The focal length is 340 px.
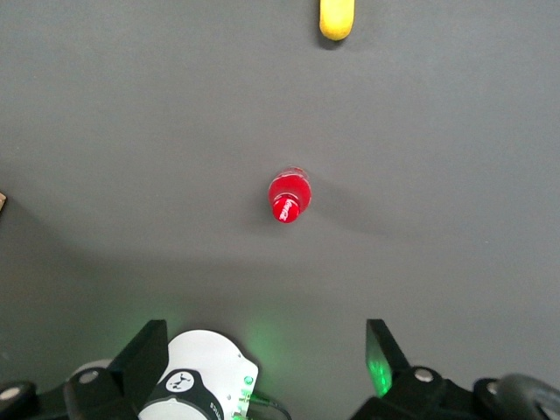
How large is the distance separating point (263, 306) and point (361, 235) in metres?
0.20

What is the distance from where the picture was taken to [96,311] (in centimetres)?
57.4

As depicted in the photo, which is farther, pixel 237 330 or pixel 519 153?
pixel 237 330

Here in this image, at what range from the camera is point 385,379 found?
108 mm

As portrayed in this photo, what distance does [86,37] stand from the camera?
0.47 m

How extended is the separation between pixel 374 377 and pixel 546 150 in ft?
1.74

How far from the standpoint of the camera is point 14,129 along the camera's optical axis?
0.51 m

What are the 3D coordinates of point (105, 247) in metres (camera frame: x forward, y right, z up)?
(0.547, -0.291, -0.060)

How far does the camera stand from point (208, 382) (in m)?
0.48

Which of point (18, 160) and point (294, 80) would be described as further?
point (18, 160)

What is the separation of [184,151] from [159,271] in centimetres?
20.2

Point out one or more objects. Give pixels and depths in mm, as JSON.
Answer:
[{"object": "desk", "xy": [437, 131], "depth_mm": 487}, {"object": "coke bottle", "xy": [289, 197], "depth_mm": 330}]

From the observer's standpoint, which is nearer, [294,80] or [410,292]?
[294,80]

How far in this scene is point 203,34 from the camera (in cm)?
46.9

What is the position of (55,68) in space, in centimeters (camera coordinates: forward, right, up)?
(48.6, -33.3, 20.7)

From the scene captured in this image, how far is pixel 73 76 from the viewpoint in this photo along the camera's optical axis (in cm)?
48.8

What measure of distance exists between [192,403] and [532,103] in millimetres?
623

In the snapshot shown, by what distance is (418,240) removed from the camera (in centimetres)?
52.5
